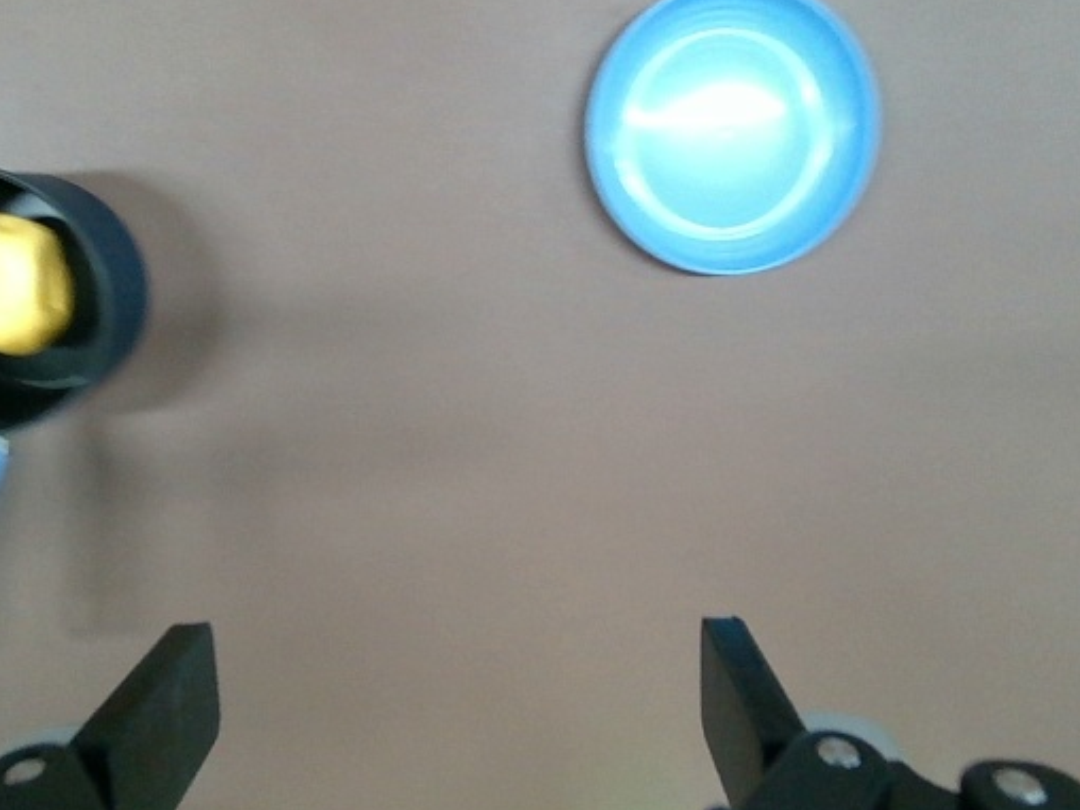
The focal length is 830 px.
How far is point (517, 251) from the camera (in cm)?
59.2
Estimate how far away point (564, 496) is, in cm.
62.5
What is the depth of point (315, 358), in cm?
60.2
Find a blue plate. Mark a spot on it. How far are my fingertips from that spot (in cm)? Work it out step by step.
Where the fingertips would meet: at (458, 632), depth ≈ 16.4 cm
Blue plate: at (732, 126), depth ≈ 57.3 cm
Ahead = object depth − fingertip depth = 57.3 − 16.4 = 40.9 cm
Right of the fingertips ≈ 16.4 cm
Down from the fingertips ≈ -20.4 cm
Straight-line distance = √(ahead² + right² + down²) = √(40.9² + 16.4² + (-20.4)²) = 48.6 cm
